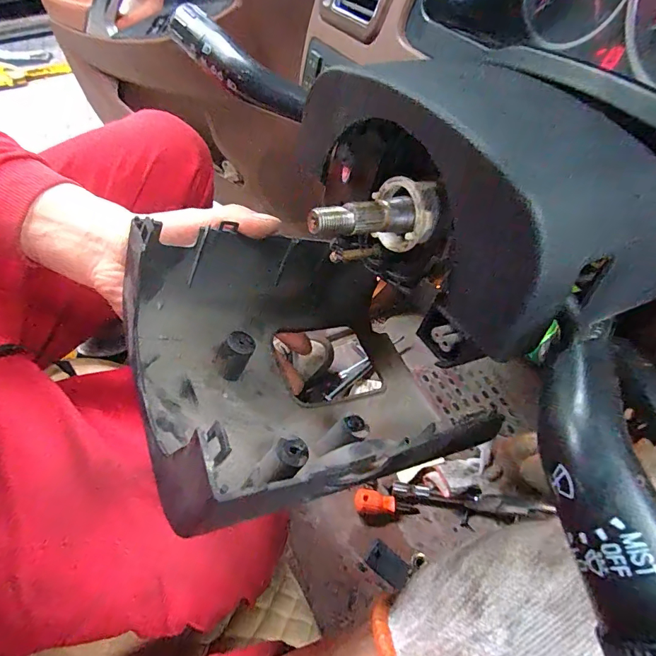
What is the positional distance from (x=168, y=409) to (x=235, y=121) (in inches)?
29.94

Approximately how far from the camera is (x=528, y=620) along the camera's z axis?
5.72 inches

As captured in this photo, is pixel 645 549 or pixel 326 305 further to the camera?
pixel 326 305

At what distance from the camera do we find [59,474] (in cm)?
28.6

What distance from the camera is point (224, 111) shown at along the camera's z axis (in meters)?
0.82

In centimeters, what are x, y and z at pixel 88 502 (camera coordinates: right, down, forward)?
(-15.7, 11.4, 27.0)

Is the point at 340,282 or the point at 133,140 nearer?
the point at 340,282

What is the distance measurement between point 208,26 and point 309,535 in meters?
0.62

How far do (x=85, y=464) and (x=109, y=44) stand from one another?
99.2 cm

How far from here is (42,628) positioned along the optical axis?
26.8 centimetres

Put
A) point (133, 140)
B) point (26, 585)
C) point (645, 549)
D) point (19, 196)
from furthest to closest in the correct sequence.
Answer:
1. point (133, 140)
2. point (19, 196)
3. point (26, 585)
4. point (645, 549)

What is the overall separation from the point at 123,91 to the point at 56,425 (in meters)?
1.07

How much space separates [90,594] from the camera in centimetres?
25.7

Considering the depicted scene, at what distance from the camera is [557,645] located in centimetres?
14.1

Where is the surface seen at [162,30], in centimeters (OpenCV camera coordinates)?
(-31.6, -56.9, 75.4)

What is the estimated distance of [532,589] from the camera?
0.484ft

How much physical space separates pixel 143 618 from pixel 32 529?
95 mm

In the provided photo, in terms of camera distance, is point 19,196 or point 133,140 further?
point 133,140

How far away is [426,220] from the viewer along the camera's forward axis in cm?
18.4

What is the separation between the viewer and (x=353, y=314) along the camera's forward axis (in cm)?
36.7

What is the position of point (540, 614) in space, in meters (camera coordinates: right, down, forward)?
(0.068, 0.093, 0.145)

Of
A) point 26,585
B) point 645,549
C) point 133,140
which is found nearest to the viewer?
point 645,549

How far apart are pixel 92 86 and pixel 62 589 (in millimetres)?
1297
